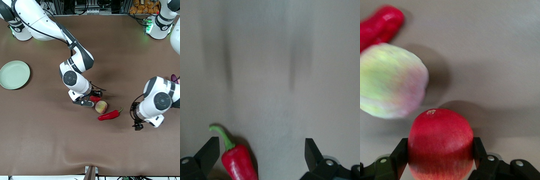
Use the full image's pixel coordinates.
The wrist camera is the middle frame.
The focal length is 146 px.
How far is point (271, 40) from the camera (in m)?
0.207
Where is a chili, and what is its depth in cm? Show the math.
Location: (238, 165)
Edge pixels: (221, 157), (246, 148)
Size in the image = sqrt((246 - 221)^2 + (157 - 148)^2) = 27 px
Actual size ≈ 4.1 cm
Distance from the camera = focal length * actual size / size in the image = 146 * 4.1 / 27 = 22.2 cm
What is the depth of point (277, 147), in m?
0.252
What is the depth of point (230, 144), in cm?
23.7
